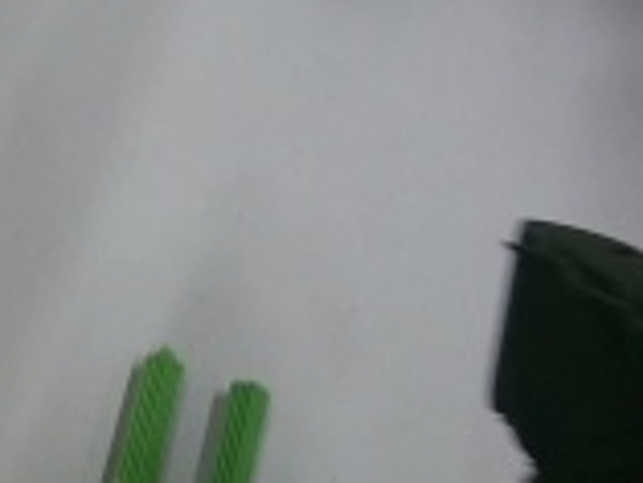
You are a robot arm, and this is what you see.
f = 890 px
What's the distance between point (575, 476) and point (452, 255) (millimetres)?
That's roughly 98 mm.

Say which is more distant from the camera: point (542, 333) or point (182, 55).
Point (182, 55), by depth.

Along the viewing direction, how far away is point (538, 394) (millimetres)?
Close to 98 mm.

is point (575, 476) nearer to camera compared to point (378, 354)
yes

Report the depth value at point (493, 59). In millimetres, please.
223 mm from the camera.

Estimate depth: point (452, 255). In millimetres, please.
189 mm.

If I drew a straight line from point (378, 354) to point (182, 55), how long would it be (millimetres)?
It's about 75 mm.

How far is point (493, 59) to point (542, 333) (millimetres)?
Close to 137 mm.

